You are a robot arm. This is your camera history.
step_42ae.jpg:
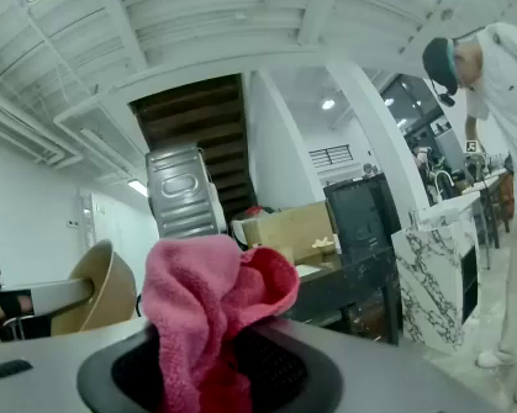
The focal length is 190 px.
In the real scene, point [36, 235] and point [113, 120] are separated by 1.52 meters, point to point.
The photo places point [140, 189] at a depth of 3.09 meters.
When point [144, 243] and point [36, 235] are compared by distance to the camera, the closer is point [36, 235].
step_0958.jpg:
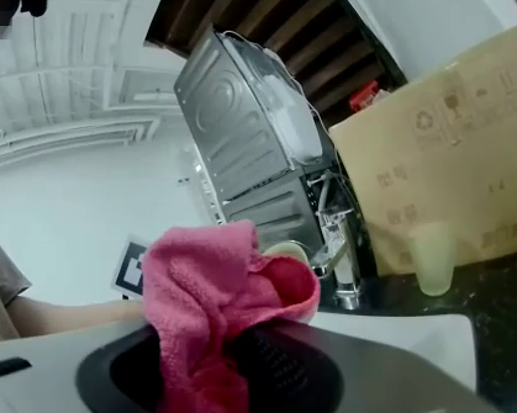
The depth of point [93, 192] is 1.56 meters.
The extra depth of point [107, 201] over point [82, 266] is 0.37 meters.
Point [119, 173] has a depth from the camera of 1.84 meters.
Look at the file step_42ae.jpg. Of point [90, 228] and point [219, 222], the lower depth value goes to point [219, 222].
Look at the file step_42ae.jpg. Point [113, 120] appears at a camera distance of 1.50 meters.
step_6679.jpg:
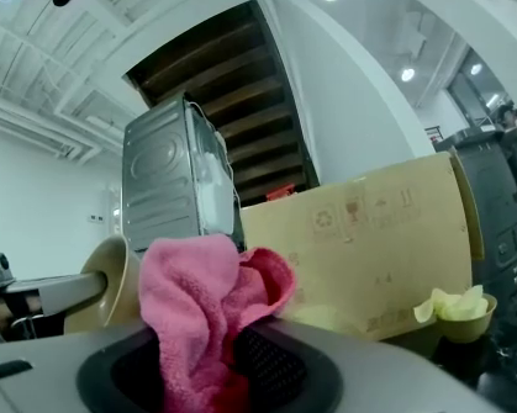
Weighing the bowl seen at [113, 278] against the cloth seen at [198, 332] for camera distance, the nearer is the cloth.
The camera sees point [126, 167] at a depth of 0.86 meters.
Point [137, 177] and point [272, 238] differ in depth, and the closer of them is point [272, 238].
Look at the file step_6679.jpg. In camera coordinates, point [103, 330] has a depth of 0.05 meters.
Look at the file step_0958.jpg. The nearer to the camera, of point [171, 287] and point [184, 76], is point [171, 287].
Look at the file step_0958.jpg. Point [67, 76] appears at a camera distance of 0.91 meters.
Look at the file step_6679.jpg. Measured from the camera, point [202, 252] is 0.10 meters away.
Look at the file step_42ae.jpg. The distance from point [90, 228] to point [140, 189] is 1.33 meters.
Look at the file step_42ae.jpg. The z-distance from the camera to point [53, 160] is 1.35 meters.
